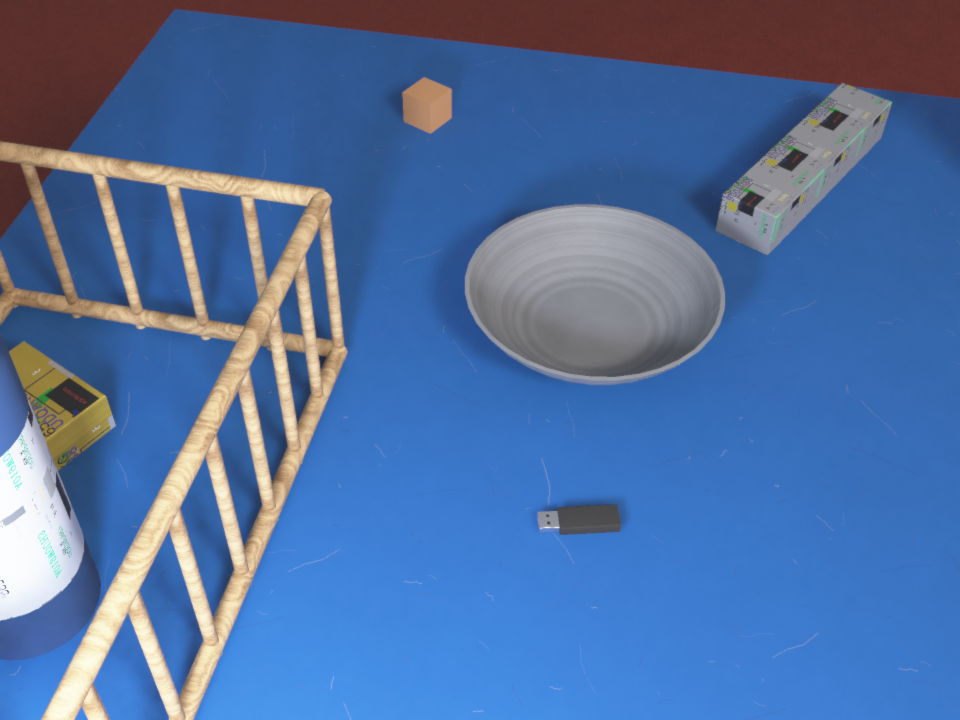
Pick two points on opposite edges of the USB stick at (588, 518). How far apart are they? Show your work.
Actual size ≈ 4.8 cm
Endpoints: (538, 522), (619, 517)
Size in the image = √((619 − 538)² + (522 − 517)²) = 81 px
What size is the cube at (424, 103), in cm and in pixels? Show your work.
Actual size ≈ 4.4 cm
Endpoints: (403, 95), (451, 115)
Size in the image = √((451 − 403)² + (115 − 95)²) = 52 px
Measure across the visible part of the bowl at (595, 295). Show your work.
Actual size ≈ 17.3 cm
Endpoints: (465, 295), (724, 295)
Size in the image = 724 − 465 = 259 px
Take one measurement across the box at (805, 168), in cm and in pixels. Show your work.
Actual size ≈ 5.4 cm
Endpoints: (779, 141), (828, 191)
Size in the image = √((828 − 779)² + (191 − 141)²) = 70 px
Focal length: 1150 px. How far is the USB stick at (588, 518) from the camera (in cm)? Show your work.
Distance from the camera = focal length × actual size / size in the image = 1150 × 4.8 / 81 = 68.1 cm
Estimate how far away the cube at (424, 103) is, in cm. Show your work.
Distance from the camera = focal length × actual size / size in the image = 1150 × 4.4 / 52 = 97.3 cm
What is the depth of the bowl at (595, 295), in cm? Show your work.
Distance from the camera = focal length × actual size / size in the image = 1150 × 17.3 / 259 = 76.8 cm
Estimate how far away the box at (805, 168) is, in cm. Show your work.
Distance from the camera = focal length × actual size / size in the image = 1150 × 5.4 / 70 = 88.7 cm
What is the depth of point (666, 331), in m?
0.786
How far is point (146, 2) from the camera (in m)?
2.287
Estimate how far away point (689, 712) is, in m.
0.600
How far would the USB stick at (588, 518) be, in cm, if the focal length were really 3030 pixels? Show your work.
Distance from the camera = focal length × actual size / size in the image = 3030 × 4.8 / 81 = 179.6 cm
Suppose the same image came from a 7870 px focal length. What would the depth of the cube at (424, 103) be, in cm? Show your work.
Distance from the camera = focal length × actual size / size in the image = 7870 × 4.4 / 52 = 665.9 cm
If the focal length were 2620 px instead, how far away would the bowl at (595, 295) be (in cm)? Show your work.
Distance from the camera = focal length × actual size / size in the image = 2620 × 17.3 / 259 = 175.0 cm
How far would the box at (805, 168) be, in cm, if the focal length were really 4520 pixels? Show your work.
Distance from the camera = focal length × actual size / size in the image = 4520 × 5.4 / 70 = 348.7 cm
